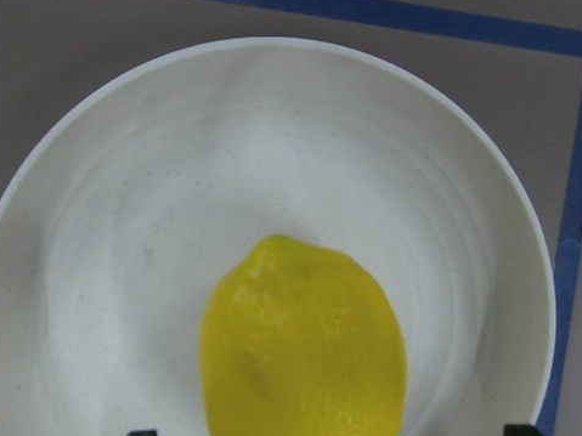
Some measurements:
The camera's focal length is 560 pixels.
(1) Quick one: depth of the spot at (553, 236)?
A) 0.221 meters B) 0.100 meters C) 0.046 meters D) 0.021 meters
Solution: A) 0.221 meters
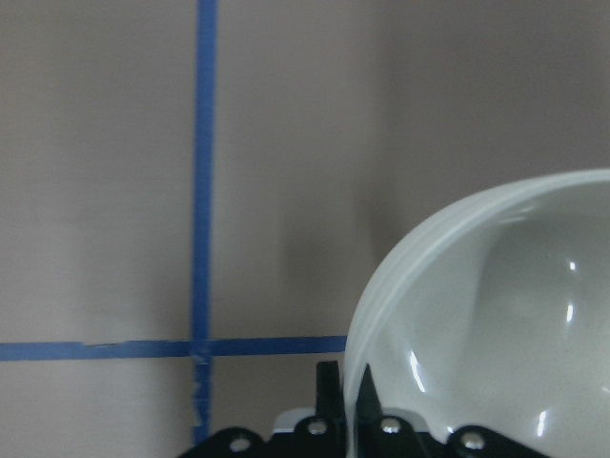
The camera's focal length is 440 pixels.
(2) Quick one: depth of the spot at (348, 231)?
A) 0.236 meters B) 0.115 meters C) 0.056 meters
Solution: A) 0.236 meters
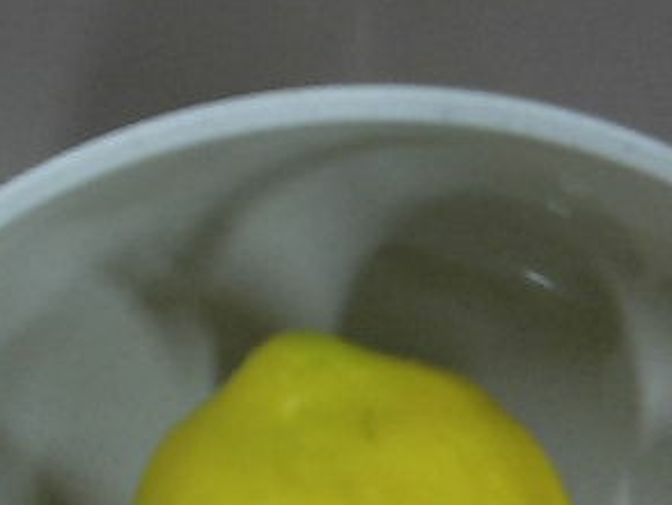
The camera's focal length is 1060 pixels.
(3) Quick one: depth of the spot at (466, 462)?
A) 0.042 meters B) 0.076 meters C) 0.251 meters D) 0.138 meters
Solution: D) 0.138 meters
